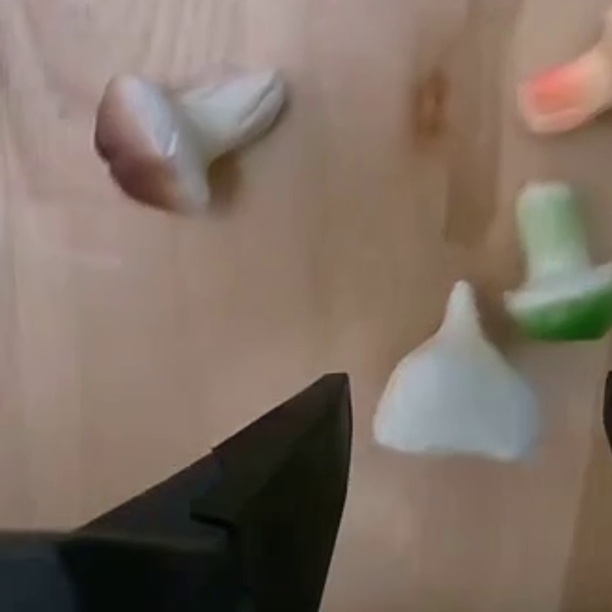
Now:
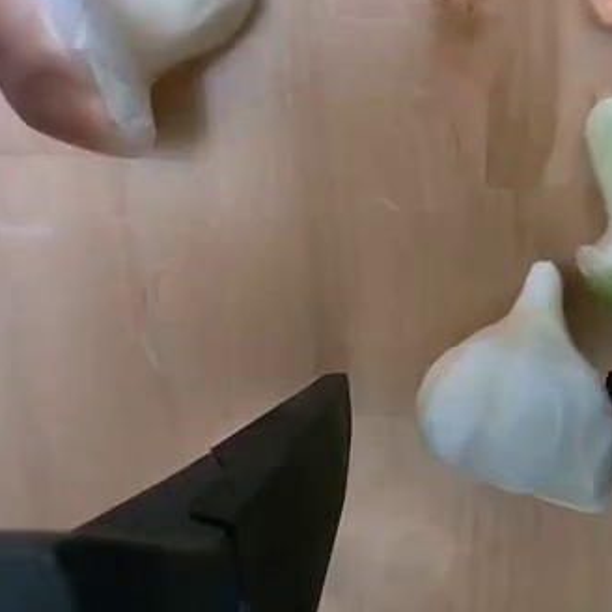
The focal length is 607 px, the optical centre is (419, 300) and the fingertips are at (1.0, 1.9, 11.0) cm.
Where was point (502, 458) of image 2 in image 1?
[439, 430]
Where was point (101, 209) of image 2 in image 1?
[159, 247]
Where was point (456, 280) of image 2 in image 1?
[418, 309]
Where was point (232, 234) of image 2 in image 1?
[255, 270]
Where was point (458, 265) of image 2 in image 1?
[420, 298]
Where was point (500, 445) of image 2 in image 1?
[440, 429]
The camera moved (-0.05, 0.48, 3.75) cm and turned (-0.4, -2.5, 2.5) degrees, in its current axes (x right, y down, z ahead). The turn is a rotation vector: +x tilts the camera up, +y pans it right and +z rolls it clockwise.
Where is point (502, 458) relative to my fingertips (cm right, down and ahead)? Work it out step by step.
In image 1: (439, 430)
Lens distortion: small, but the point shifts too little to triangulate reliably
Estimated depth ≈ 9.1 cm
Right of the camera = (x − centre x) × depth / focal length = (502 − 419) × 9.1 / 607 = 1.2 cm
Down from the camera = (y − centre y) × depth / focal length = (458 − 300) × 9.1 / 607 = 2.4 cm
From the fingertips = (right, down, depth) − fingertips = (1.2, 2.4, 9.1) − (1.0, 1.9, 11.0) = (0.2, 0.5, -1.9) cm
Between the fingers? yes
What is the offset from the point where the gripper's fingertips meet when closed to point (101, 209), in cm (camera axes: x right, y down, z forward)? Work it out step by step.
In image 1: (159, 247)
Lens distortion: small
Without the rotation = (159, 247) rotated by (0.4, 2.5, -2.5) degrees = (188, 254)
Shift in x = 188 − 101 = 87 px
Pixels from centre = 188 − 419 = -231 px
Depth = (focal length × move right − pixels from centre × move ahead) / shift = (607 × (-0.05) − (-231) × 3.75) / 87 = (-30.35 − (-866.25)) / 87 = 835.9 / 87 = 9.6 cm
Right of the camera = (x − centre x) × depth / focal length = (101 − 419) × 9.6 / 607 = -5.0 cm
Down from the camera = (y − centre y) × depth / focal length = (209 − 300) × 9.6 / 607 = -1.4 cm
From the fingertips = (right, down, depth) − fingertips = (-5.0, -1.4, 9.6) − (1.0, 1.9, 11.0) = (-6.0, -3.3, -1.4) cm
Between the fingers? no
